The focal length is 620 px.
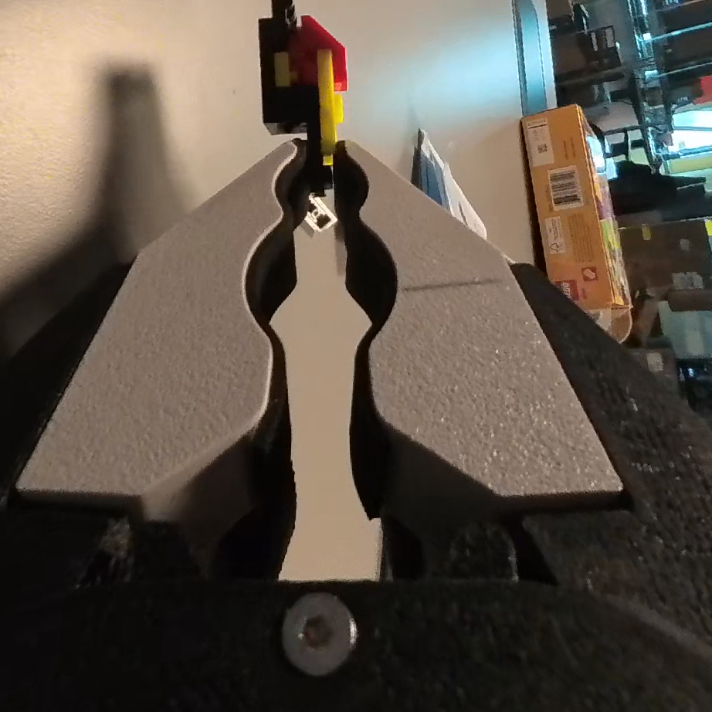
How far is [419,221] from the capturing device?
104 mm

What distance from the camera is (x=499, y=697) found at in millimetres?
55

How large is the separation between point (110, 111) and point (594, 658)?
12.5cm

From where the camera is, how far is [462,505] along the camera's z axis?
0.236 ft

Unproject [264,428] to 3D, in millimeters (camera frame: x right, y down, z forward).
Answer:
(-11, 7, 75)

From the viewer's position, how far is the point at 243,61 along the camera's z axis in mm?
166

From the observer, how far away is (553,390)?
0.262 feet

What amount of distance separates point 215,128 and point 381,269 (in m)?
0.085

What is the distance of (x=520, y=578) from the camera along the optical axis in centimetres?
6.8

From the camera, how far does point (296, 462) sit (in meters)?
0.188

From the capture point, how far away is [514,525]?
0.069 m

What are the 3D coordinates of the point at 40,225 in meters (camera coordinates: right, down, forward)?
(-0.060, -0.025, 0.112)

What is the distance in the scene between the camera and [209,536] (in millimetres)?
79

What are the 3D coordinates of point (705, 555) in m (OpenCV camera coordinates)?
(0.033, 0.017, 0.067)
